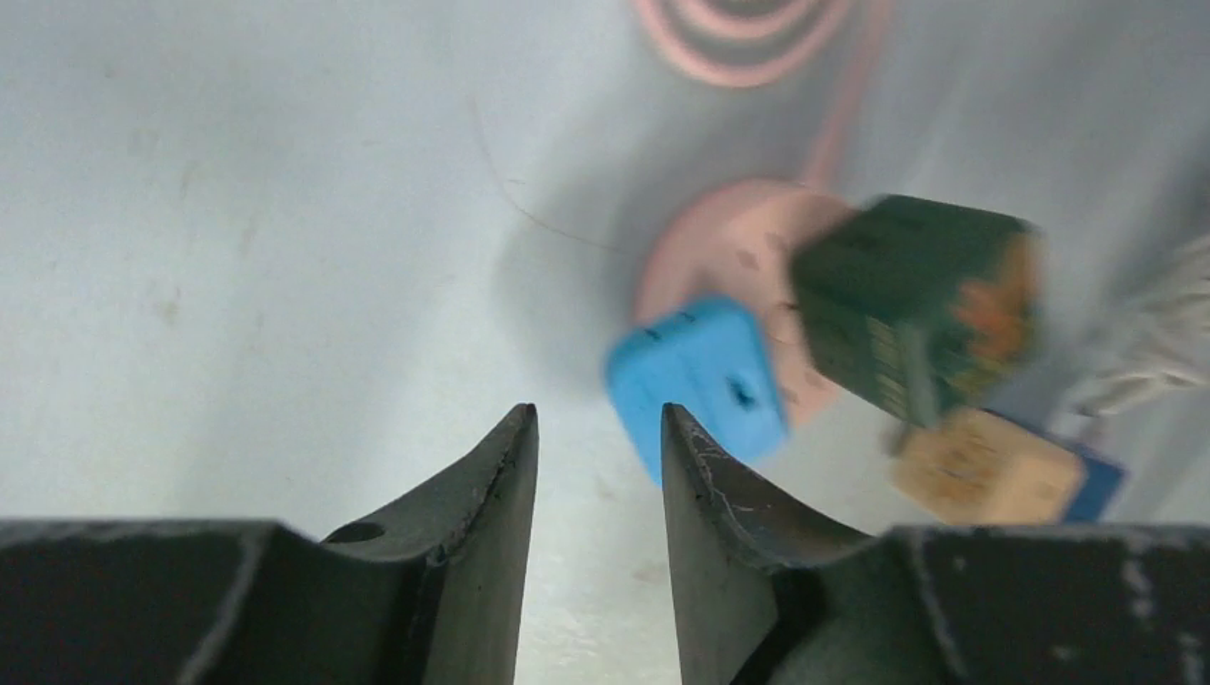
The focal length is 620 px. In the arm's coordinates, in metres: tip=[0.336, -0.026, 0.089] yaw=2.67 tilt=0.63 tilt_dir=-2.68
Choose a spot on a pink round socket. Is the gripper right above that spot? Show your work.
Pink round socket: at (728, 243)
Spot straight below the gripper: (509, 314)
Gap right in the picture ~ 0.073 m
Gap up in the picture ~ 0.025 m
Picture right, in the arm's axes = (cos(yaw), sin(yaw)) = (cos(2.67), sin(2.67)) = (-0.891, 0.454)
Picture up, in the arm's axes = (-sin(yaw), cos(yaw)) = (-0.454, -0.891)
Move = gap right * picture right + gap up * picture up = 0.073 * (-0.891, 0.454) + 0.025 * (-0.454, -0.891) = (-0.076, 0.011) m
New position = tip + move = (0.336, -0.026) + (-0.076, 0.011) = (0.260, -0.015) m
Distance to move = sqrt((-0.076)**2 + 0.011**2) = 0.077 m
Lined up (within 0.02 m)? 0.077 >= 0.02, so no
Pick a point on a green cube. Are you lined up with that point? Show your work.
Green cube: at (918, 278)
Spot straight below the gripper: (509, 314)
Gap right in the picture ~ 0.106 m
Gap up in the picture ~ 0.021 m
Picture right, in the arm's axes = (cos(yaw), sin(yaw)) = (cos(2.67), sin(2.67)) = (-0.891, 0.454)
Picture up, in the arm's axes = (-sin(yaw), cos(yaw)) = (-0.454, -0.891)
Move = gap right * picture right + gap up * picture up = 0.106 * (-0.891, 0.454) + 0.021 * (-0.454, -0.891) = (-0.104, 0.029) m
New position = tip + move = (0.336, -0.026) + (-0.104, 0.029) = (0.232, 0.003) m
Distance to move = sqrt((-0.104)**2 + 0.029**2) = 0.108 m
Lined up (within 0.02 m)? 0.108 >= 0.02, so no
